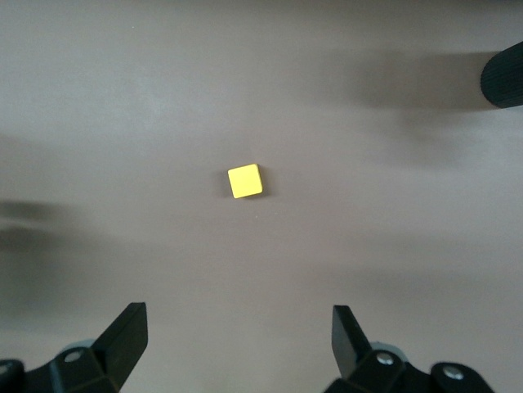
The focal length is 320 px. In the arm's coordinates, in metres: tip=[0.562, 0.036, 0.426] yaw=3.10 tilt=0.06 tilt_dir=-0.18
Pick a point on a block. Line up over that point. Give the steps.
Block: pixel (245, 181)
Spot straight below the gripper: (269, 205)
Offset right in the image ~ -0.040 m
Offset up in the image ~ 0.046 m
Image right, in the arm's axes = (cos(yaw), sin(yaw)) = (cos(3.10), sin(3.10)) = (-0.999, 0.042)
Image up, in the arm's axes = (-sin(yaw), cos(yaw)) = (-0.042, -0.999)
Move = offset right * image right + offset up * image up = -0.040 * (-0.999, 0.042) + 0.046 * (-0.042, -0.999) = (0.038, -0.048) m
New position = tip + move = (0.562, 0.036) + (0.038, -0.048) = (0.600, -0.012) m
Distance to move = sqrt(0.038**2 + (-0.048)**2) = 0.061 m
Lined up before moving (within 0.02 m)? 0.061 >= 0.02, so no
